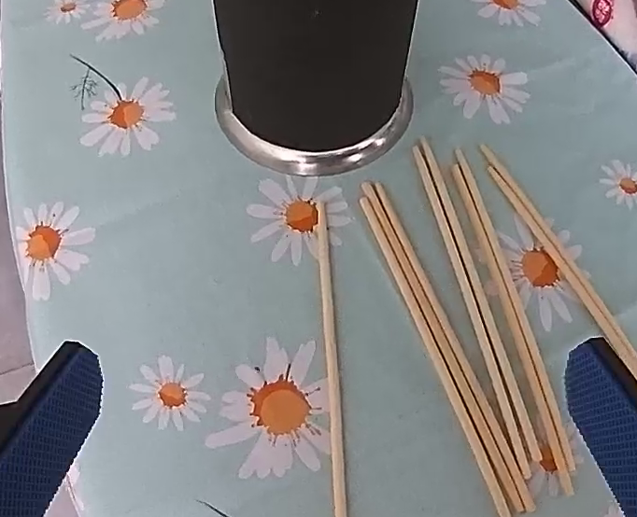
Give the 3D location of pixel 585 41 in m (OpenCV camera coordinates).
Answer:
(0.201, -0.159, 0.377)

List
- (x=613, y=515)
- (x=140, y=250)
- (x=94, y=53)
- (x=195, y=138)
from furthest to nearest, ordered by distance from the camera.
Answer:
(x=94, y=53) > (x=195, y=138) > (x=140, y=250) > (x=613, y=515)

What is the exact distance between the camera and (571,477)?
0.25 metres

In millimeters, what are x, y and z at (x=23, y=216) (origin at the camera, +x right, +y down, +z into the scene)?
(-174, -20, 310)

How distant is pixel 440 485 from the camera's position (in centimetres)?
25.3

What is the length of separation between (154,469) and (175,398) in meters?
0.04

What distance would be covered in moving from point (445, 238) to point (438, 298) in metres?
0.03

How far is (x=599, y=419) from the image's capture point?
0.10m

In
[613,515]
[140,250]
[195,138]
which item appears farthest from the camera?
[195,138]

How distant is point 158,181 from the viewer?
321 mm

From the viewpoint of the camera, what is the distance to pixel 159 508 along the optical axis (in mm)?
247

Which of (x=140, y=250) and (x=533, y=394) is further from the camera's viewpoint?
(x=140, y=250)

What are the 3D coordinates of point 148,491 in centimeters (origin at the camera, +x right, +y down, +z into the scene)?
(-8.0, 11.2, 25.0)

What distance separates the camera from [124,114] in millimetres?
342

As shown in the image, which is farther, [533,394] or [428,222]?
[428,222]

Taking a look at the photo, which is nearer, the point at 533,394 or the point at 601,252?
the point at 533,394

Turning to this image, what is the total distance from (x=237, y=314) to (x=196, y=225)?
0.06 m

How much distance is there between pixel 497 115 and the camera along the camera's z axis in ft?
1.13

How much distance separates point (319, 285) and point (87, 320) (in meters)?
0.12

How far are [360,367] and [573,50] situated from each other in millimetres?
279

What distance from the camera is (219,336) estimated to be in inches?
11.19

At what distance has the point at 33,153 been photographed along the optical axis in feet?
1.08

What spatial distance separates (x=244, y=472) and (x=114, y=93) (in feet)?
0.81
